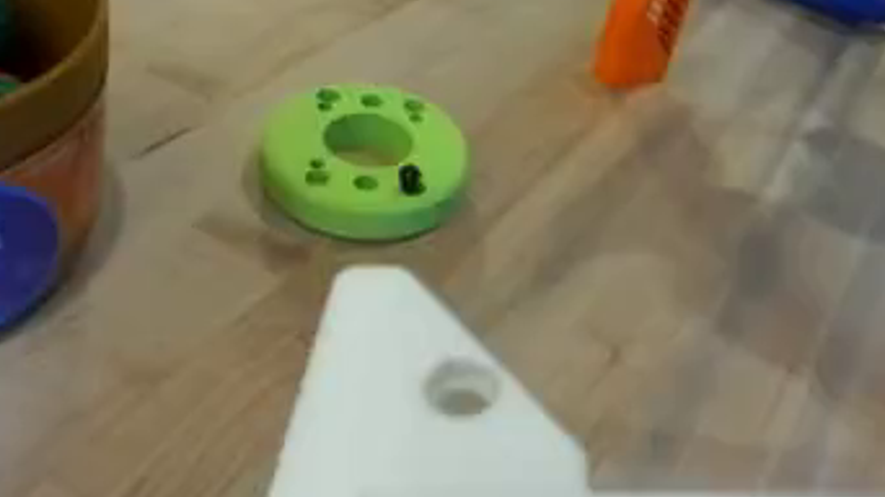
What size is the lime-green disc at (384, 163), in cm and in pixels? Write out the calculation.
Actual size: about 8.4 cm
Endpoints: (262, 163), (467, 163)
Apparent size = 467 - 262 = 205 px
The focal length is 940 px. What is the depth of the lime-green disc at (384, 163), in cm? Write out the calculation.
Distance = focal length * actual size / apparent size = 940 * 8.4 / 205 = 38.5 cm
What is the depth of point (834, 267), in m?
0.446
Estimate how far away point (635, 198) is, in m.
0.450
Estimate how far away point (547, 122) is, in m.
0.483
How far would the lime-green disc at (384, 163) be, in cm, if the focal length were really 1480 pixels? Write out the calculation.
Distance = focal length * actual size / apparent size = 1480 * 8.4 / 205 = 60.6 cm
